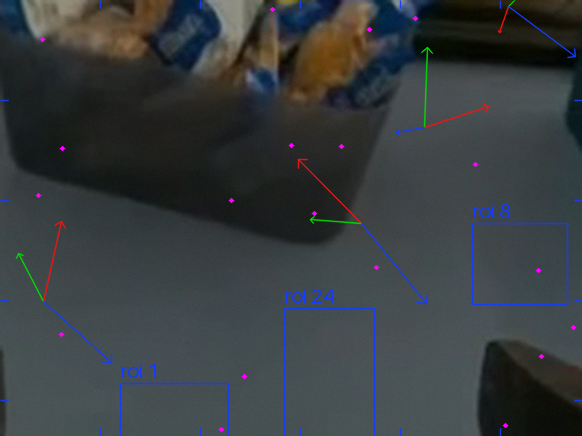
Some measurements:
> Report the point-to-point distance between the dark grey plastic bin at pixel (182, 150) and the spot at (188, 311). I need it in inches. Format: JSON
{"value_in": 3.2}
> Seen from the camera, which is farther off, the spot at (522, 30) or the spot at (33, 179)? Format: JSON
{"value": "spot at (522, 30)"}
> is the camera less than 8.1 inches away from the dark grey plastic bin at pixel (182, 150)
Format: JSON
{"value": false}
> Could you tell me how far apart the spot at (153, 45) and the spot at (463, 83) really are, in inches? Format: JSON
{"value_in": 10.4}
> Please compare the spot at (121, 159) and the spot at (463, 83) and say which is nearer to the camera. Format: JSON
{"value": "spot at (121, 159)"}
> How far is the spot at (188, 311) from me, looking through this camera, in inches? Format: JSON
{"value_in": 16.3}
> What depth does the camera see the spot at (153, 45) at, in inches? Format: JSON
{"value_in": 16.8}
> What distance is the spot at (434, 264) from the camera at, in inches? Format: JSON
{"value_in": 18.5}
